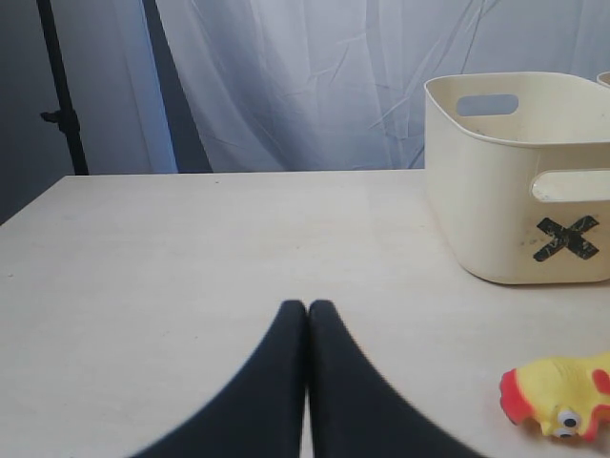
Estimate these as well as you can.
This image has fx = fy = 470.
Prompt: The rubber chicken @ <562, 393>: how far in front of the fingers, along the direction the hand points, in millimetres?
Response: 131 mm.

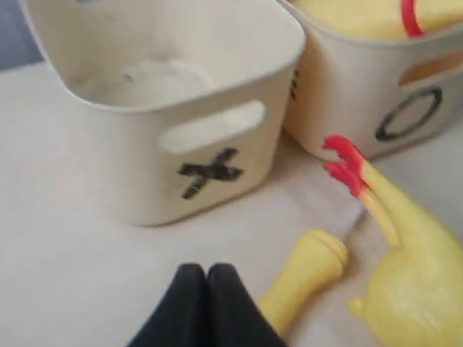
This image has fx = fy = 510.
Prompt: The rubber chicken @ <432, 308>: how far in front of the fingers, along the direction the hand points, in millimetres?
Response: 145 mm.

